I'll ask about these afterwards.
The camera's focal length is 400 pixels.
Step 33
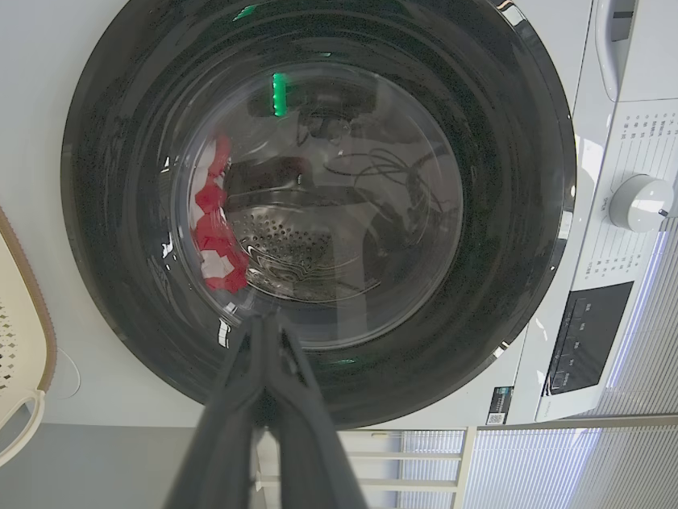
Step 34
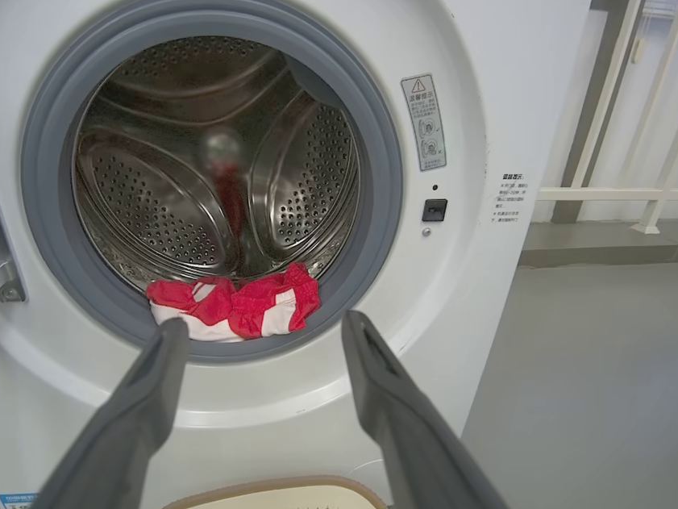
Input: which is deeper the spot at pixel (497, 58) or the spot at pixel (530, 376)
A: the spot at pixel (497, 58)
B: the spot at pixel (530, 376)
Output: B
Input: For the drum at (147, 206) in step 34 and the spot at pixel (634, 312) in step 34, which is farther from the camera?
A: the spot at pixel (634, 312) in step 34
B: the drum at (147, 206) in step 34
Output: A
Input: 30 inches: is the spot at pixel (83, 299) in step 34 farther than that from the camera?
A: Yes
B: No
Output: B
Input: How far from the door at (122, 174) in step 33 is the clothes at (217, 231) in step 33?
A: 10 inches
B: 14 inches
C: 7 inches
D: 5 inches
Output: D
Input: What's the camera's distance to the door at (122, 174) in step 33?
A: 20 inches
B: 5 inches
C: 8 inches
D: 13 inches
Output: D
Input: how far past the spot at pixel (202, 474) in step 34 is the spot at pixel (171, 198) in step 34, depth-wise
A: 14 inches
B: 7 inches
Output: B
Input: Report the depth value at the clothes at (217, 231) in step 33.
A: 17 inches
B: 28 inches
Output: A
